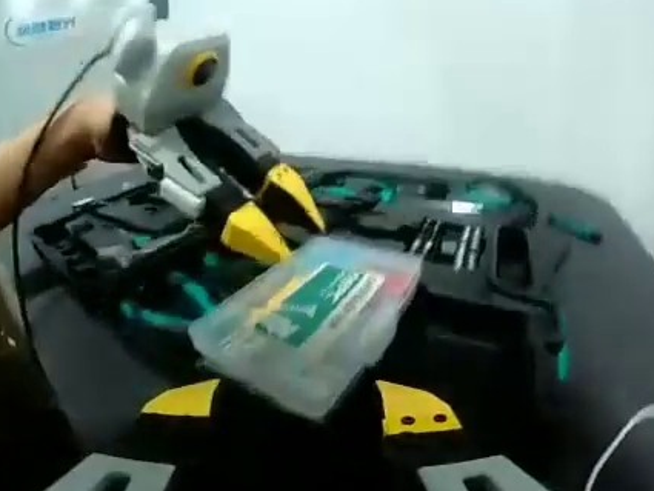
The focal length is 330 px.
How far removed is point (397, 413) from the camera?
89 millimetres

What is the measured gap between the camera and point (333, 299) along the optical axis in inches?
5.88

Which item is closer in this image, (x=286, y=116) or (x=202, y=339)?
(x=202, y=339)

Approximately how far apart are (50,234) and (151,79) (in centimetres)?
31.7

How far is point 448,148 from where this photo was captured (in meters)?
0.615

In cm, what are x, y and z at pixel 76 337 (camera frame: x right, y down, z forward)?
(-16.8, 6.5, 16.7)

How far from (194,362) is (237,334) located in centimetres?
4.2

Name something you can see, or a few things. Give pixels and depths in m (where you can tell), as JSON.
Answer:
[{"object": "clear plastic screw box", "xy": [305, 311]}, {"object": "white cable", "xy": [600, 462]}, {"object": "toolbox", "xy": [490, 271], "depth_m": 0.206}]

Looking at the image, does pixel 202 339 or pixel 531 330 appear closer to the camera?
pixel 202 339

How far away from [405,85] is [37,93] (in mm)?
985

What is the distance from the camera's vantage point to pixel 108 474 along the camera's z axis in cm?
4.7

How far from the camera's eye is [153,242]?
0.276 m

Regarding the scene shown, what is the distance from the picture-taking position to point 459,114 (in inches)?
22.54

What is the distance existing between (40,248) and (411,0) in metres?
0.748

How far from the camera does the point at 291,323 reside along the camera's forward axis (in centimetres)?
13.5

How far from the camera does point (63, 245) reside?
28.0cm

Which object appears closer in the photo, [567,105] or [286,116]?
[567,105]

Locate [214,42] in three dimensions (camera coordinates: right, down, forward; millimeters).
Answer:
(-67, -125, 164)
